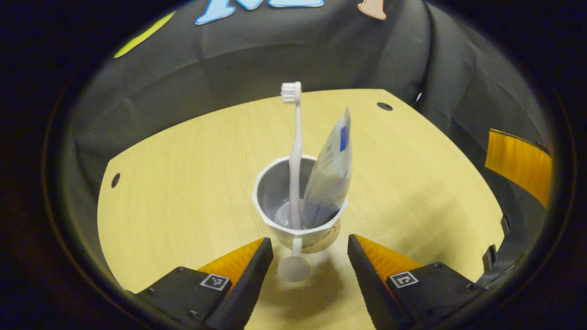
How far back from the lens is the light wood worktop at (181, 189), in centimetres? approx. 27.6 centimetres
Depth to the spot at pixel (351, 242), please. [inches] approx. 4.8 inches
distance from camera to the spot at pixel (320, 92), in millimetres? approx. 499 millimetres
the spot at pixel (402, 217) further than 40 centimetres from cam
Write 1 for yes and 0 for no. 0
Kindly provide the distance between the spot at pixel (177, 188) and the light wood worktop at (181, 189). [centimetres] approx. 1.5 centimetres
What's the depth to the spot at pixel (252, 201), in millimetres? approx. 255 millimetres
